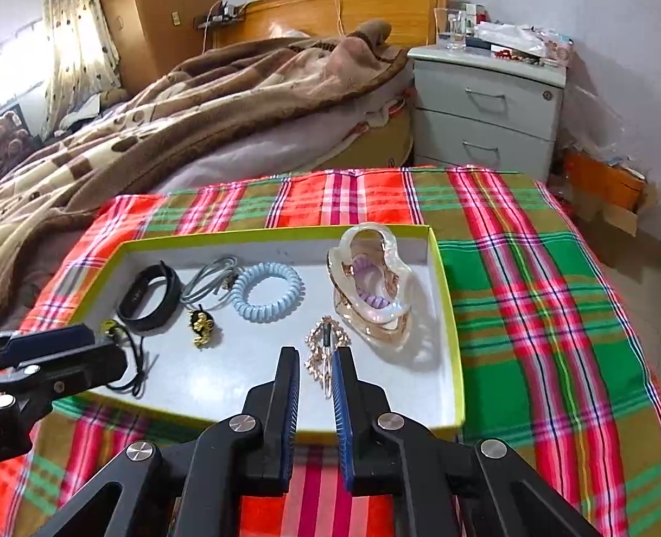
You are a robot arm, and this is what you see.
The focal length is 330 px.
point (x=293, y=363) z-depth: 106 mm.
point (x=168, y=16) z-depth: 1343 mm.
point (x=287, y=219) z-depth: 311 mm.
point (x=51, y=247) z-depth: 399 mm.
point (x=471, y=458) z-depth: 64 mm.
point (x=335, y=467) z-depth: 153 mm.
